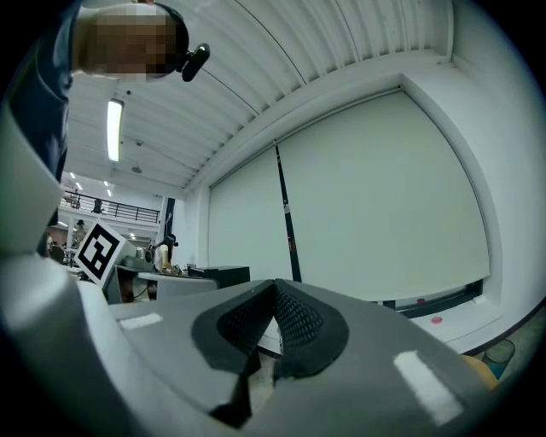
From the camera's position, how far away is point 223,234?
1.93m

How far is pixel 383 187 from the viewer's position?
813 millimetres

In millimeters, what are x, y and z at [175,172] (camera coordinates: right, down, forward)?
(-2080, -883, 2182)

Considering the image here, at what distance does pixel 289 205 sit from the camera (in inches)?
52.47

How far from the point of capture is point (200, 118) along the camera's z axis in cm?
130.4

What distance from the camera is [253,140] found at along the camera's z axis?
1503 mm

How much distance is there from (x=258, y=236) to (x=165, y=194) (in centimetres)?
258.6

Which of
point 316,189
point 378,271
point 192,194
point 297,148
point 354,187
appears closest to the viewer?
point 378,271

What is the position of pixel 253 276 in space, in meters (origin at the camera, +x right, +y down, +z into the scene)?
(-0.265, 0.750, 1.454)

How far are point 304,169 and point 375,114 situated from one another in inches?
36.07

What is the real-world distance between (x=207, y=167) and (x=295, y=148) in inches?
64.12

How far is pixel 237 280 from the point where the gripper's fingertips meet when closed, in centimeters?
95.3

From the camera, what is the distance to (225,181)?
7.025ft

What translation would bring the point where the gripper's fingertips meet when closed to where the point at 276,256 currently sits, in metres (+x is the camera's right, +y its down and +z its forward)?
(0.020, 0.383, 1.209)

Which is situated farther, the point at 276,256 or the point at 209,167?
the point at 209,167

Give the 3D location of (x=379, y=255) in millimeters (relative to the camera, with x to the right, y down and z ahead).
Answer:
(785, 306, 790)

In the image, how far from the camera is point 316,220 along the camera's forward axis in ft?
3.76

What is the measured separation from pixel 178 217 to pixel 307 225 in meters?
3.40

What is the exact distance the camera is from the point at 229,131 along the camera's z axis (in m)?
1.62

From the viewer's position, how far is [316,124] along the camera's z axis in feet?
4.01

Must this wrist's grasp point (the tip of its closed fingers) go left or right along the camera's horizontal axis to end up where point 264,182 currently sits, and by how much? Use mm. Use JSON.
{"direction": "left", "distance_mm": 138}

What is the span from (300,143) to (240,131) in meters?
0.93

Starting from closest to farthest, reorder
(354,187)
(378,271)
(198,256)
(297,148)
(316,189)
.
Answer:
(378,271) < (354,187) < (316,189) < (297,148) < (198,256)

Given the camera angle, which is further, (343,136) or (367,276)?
(343,136)

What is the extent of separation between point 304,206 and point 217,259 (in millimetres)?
1673

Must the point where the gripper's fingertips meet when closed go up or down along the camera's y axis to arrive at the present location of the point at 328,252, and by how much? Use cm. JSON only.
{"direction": "down", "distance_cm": 26.9}

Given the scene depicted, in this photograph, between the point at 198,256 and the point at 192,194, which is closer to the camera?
the point at 198,256
